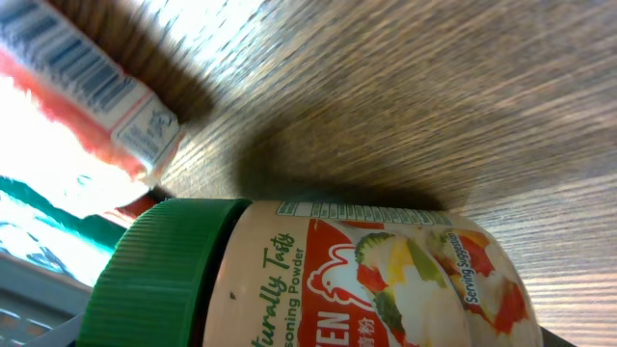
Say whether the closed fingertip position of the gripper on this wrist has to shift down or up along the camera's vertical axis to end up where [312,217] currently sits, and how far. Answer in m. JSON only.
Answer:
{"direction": "up", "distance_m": 0.024}

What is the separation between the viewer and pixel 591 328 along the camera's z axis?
0.404ft

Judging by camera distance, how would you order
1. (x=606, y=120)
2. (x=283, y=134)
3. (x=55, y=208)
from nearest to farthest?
(x=606, y=120), (x=283, y=134), (x=55, y=208)

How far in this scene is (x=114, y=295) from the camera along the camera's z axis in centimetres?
6.1

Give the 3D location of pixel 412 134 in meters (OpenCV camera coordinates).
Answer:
(0.025, -0.009, 0.074)

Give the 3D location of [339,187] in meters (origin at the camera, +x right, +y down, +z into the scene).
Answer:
(0.011, 0.005, 0.097)

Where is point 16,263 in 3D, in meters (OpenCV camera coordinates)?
(-0.346, 0.109, 0.371)

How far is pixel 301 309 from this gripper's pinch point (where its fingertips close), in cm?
3.9

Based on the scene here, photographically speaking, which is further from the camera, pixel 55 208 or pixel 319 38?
pixel 55 208

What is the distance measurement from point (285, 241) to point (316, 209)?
0.54 inches

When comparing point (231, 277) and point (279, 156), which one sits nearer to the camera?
point (231, 277)

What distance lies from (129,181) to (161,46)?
0.109 ft

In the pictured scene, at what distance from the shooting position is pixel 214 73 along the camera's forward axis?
0.076 m

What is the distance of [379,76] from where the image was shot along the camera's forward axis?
0.215ft

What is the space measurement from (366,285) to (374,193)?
38 mm

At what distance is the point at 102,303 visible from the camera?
61mm

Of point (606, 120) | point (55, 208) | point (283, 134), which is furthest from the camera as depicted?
point (55, 208)

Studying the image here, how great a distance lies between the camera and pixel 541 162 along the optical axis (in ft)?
0.232

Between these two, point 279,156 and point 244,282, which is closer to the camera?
point 244,282

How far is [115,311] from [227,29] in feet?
0.201

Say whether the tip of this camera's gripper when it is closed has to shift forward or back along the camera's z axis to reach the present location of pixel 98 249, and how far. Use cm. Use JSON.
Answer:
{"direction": "forward", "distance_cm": 5.8}

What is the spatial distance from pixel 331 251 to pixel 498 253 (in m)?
0.038

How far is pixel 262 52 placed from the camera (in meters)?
0.068

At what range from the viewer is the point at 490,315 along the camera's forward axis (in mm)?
60

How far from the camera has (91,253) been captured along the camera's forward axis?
0.160 m

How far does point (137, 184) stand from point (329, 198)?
0.056m

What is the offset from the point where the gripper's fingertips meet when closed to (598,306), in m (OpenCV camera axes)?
(0.104, 0.013, 0.016)
